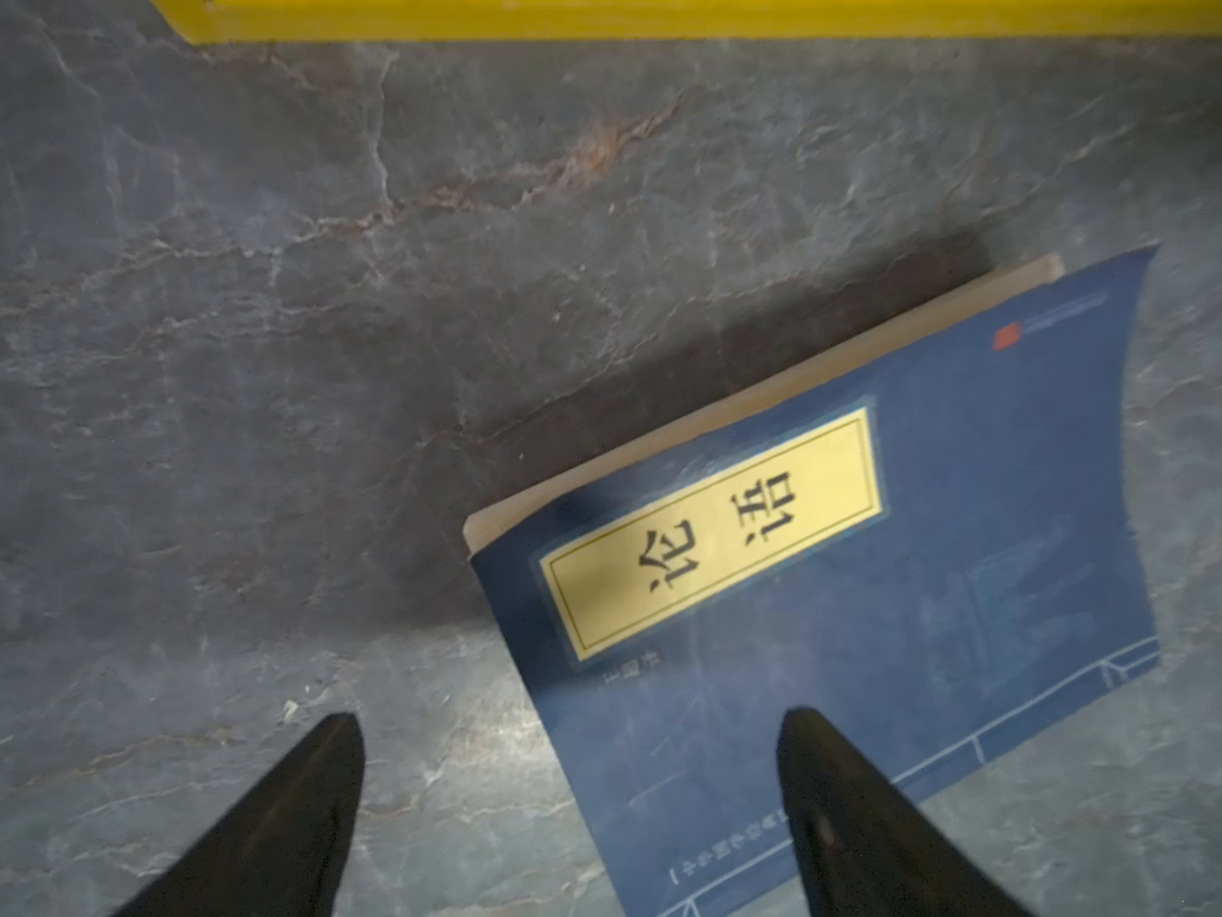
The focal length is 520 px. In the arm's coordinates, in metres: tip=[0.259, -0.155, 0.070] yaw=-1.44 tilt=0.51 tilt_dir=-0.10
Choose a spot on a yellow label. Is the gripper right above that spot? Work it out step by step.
Yellow label: at (714, 533)
Where the gripper would land: (536, 675)
Offset right in the picture ≈ 0.046 m
Offset up in the picture ≈ 0.032 m
Picture right, in the arm's axes = (cos(yaw), sin(yaw)) = (cos(-1.44), sin(-1.44)) = (0.130, -0.991)
Picture up, in the arm's axes = (-sin(yaw), cos(yaw)) = (0.991, 0.130)
Move = offset right × picture right + offset up × picture up = 0.046 × (0.130, -0.991) + 0.032 × (0.991, 0.130) = (0.038, -0.041) m
Goal = tip + move = (0.259, -0.155) + (0.038, -0.041) = (0.297, -0.196) m
Distance to move = √(0.038² + (-0.041)²) = 0.056 m
Lined up (within 0.02 m)? 0.056 ≥ 0.02, so no
